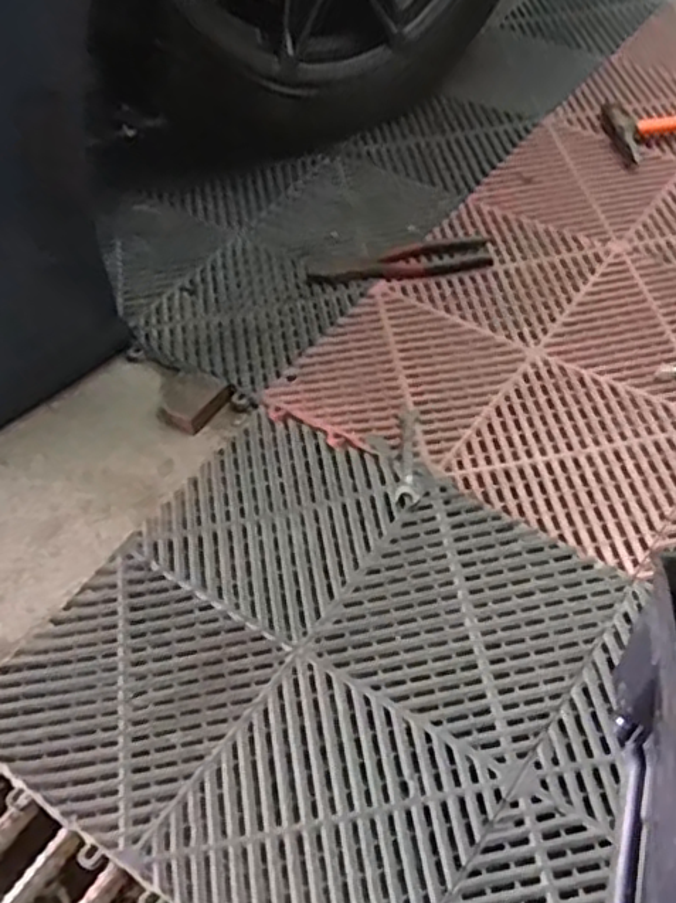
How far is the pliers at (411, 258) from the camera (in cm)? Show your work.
Edge pixels: (306, 275), (490, 251)
Physical span across the view ~ 20.9 cm
Span in the image = sqrt((490 - 306)**2 + (275 - 251)**2) = 186 px
Focal length ~ 830 px
Depth = focal length * physical span / span in the image = 830 * 20.9 / 186 = 93.3 cm
